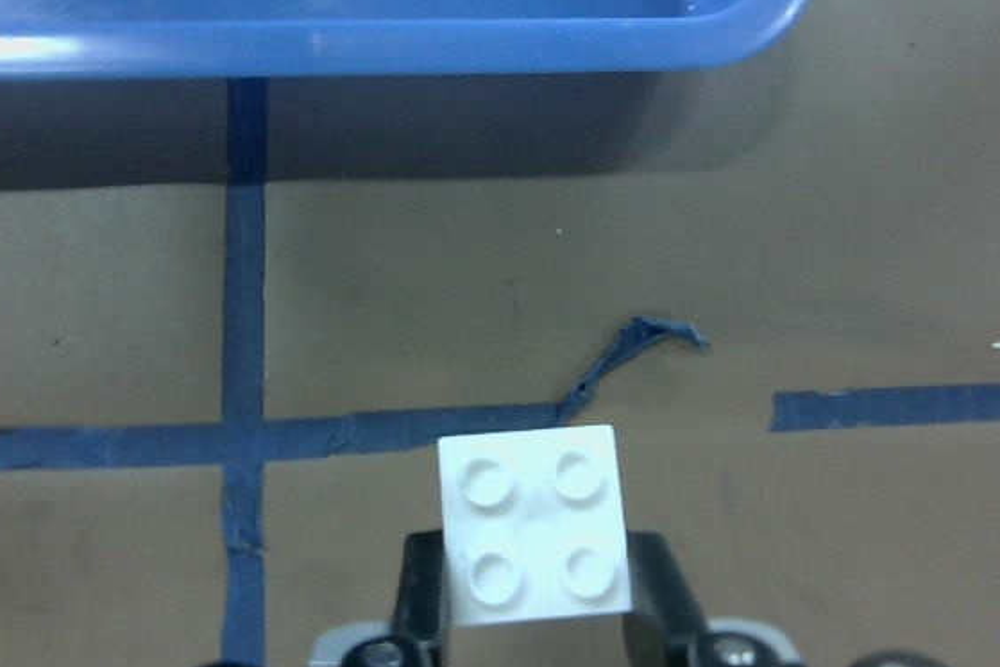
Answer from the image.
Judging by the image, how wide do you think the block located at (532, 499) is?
32 mm
